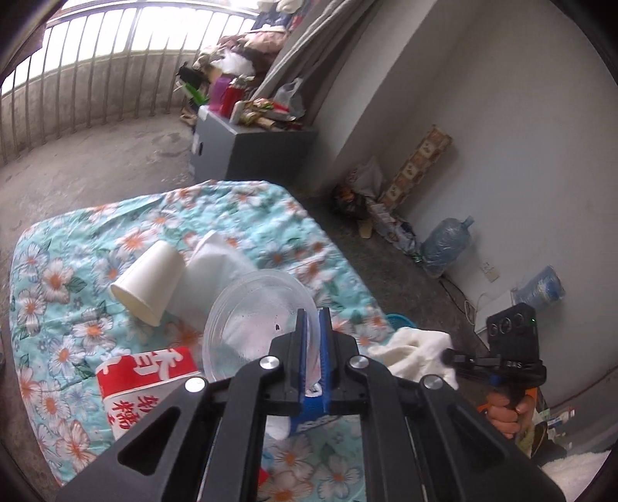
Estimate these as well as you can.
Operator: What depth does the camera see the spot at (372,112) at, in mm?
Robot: 1117 millimeters.
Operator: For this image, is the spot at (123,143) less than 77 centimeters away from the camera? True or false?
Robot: false
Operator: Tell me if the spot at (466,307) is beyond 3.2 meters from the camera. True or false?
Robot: false
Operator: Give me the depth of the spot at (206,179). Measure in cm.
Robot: Approximately 106.1 centimeters.
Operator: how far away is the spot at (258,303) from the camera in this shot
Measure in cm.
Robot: I'd say 14.2 centimeters.
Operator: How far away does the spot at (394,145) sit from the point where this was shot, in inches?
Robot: 61.3 inches or so.
